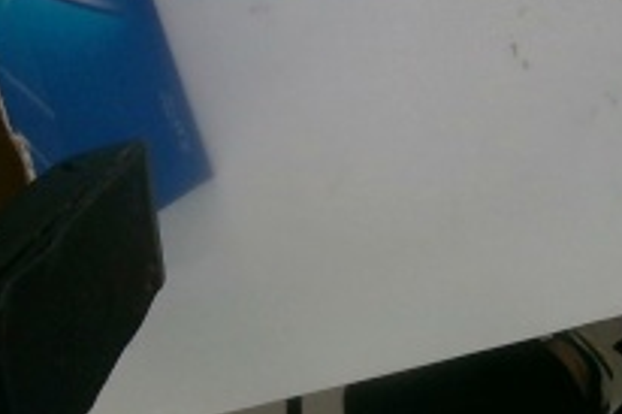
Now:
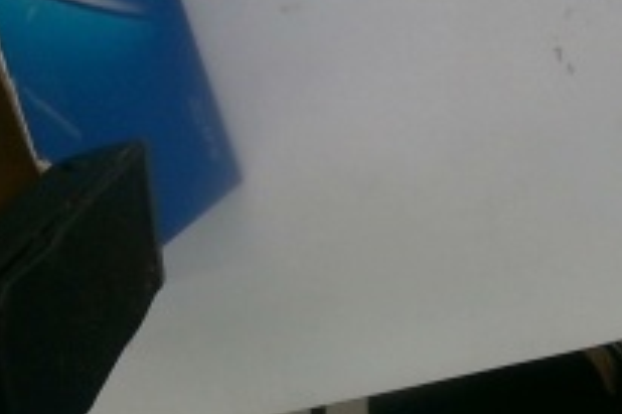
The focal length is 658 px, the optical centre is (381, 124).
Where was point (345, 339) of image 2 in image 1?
[314, 330]
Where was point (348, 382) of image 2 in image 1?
[318, 372]
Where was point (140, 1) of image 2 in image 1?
out of view
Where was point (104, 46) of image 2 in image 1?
[77, 37]
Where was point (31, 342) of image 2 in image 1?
on the gripper
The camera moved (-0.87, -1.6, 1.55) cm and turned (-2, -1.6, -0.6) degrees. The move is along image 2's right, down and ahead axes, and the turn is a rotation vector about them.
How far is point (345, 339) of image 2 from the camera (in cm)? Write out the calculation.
Same point in image 1: (314, 330)
Lens distortion: small
With the camera's turn undone = (314, 330) rotated by (2, 1.6, 0.6) degrees = (331, 304)
Shift in y = 304 - 339 = -35 px
Pixels from centre = 304 - 124 = 180 px
Depth = (focal length * move down - pixels from centre * move ahead) / shift = (658 * (-1.6) - 180 * 1.55) / (-35) = (-1052.8 - 279) / (-35) = -1331.8 / (-35) = 38.1 cm
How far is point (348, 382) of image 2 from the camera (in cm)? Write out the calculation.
Same point in image 1: (318, 372)
Lens distortion: small
With the camera's turn undone = (318, 372) rotated by (2, 1.6, 0.6) degrees = (335, 345)
Shift in y = 345 - 382 = -37 px
Pixels from centre = 345 - 124 = 221 px
Depth = (focal length * move down - pixels from centre * move ahead) / shift = (658 * (-1.6) - 221 * 1.55) / (-37) = (-1052.8 - 342.55) / (-37) = -1395.35 / (-37) = 37.7 cm
